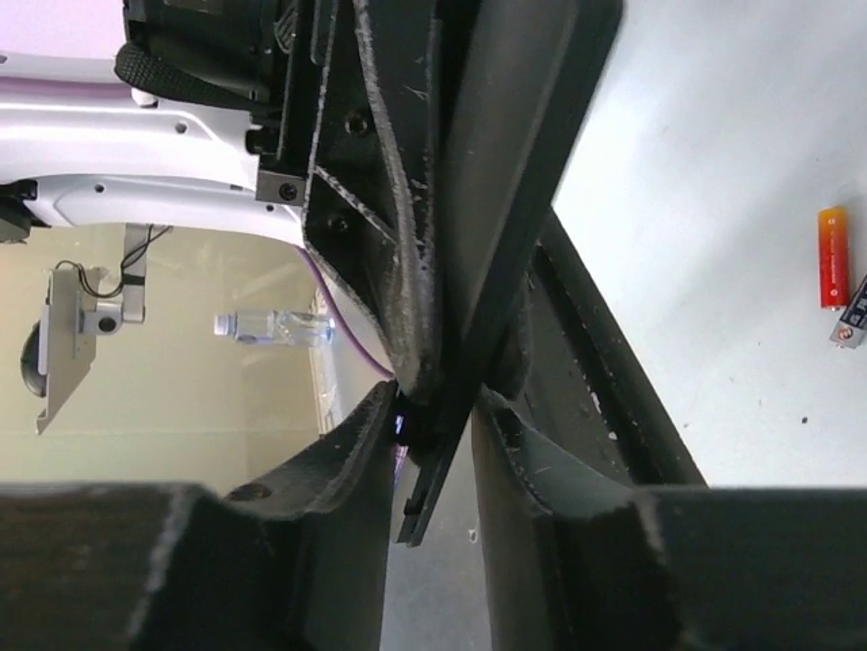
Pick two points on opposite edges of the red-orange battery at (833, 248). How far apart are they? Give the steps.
Actual size ≈ 4.3 cm
Edge pixels: (833, 208), (835, 308)
Apparent size = √((835 − 833)² + (308 − 208)²) = 100 px
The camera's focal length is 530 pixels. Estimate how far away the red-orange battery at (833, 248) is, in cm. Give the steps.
Distance from the camera = focal length × actual size / apparent size = 530 × 4.3 / 100 = 22.8 cm
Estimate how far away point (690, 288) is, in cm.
29.3
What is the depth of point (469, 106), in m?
0.108
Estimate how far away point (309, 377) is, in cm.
136.3
